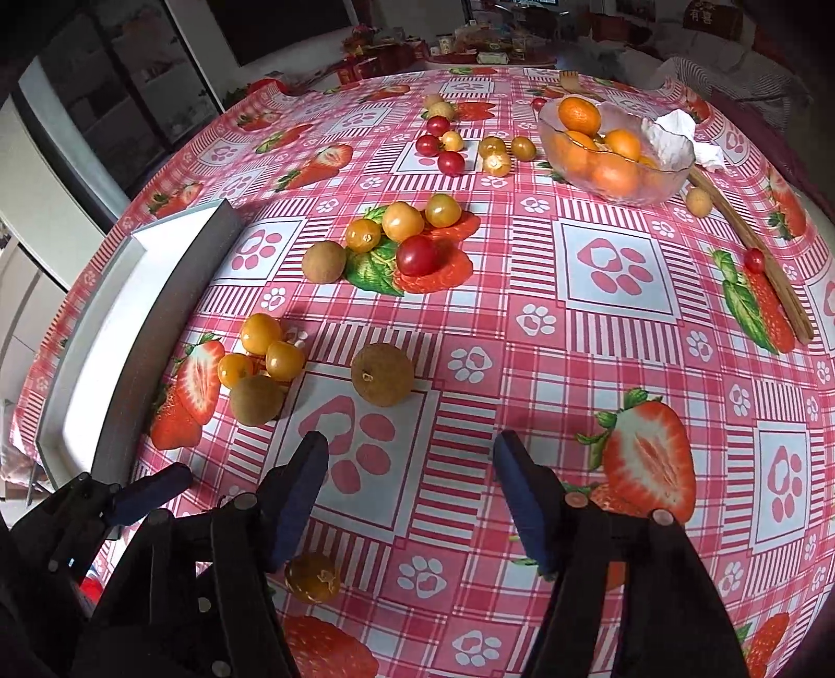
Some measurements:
### After mirroring the image left-to-right, which would appear higher, the tan fruit at (381, 368) or the red tomato at (450, 161)?
The red tomato.

### If the wrist camera rolled 180 degrees about its lens axis, on which side of the red tomato at (450, 161) would the orange fruit at (578, 113) appear, right or left?
Left.

### After turning the image a quarter turn clockwise, would the orange fruit at (578, 113) sit above or below the red tomato at (450, 161)?
Below.

### In top-left-origin pixel coordinates, is the y of the orange fruit at (578, 113) minus the y of the tan fruit at (381, 368) negative or positive?
Negative.

### Applying a synthetic depth-of-field filter focused right near the lens, which would lose less detail, the tan fruit at (381, 368) or the red tomato at (450, 161)?
The tan fruit.

